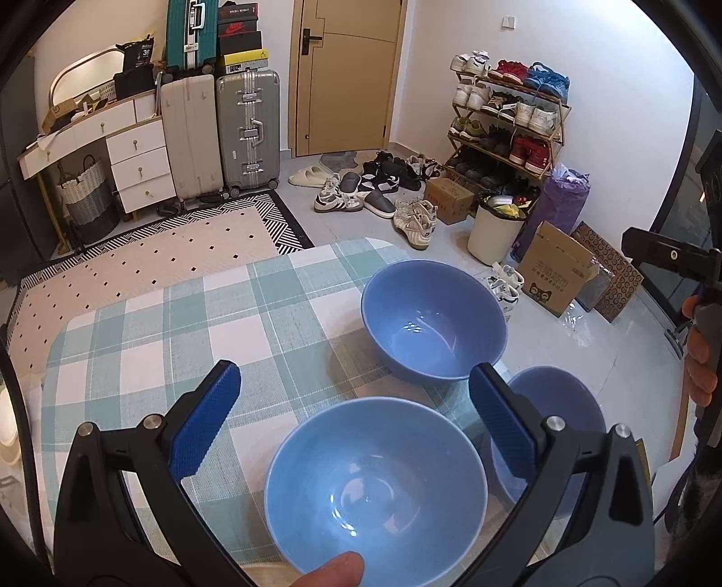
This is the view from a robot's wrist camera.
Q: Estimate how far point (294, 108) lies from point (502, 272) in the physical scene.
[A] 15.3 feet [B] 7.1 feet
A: B
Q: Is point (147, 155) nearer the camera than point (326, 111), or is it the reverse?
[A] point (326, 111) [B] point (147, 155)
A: B
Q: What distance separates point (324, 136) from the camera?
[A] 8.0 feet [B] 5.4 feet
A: A
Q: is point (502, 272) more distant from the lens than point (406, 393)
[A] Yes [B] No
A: A
